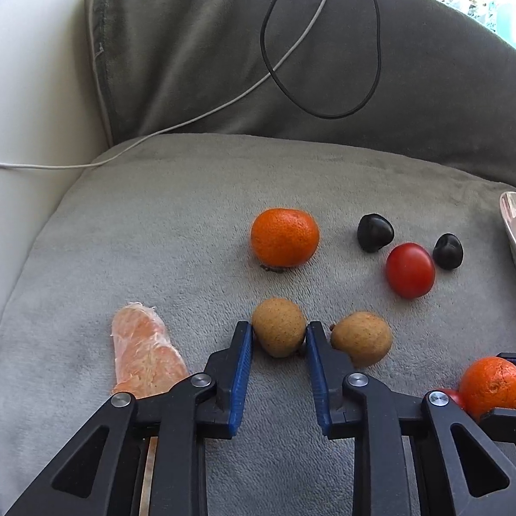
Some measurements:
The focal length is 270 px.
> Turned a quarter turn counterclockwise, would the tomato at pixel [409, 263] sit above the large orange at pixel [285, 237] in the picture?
yes
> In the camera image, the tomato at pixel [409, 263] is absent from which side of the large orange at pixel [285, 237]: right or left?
left
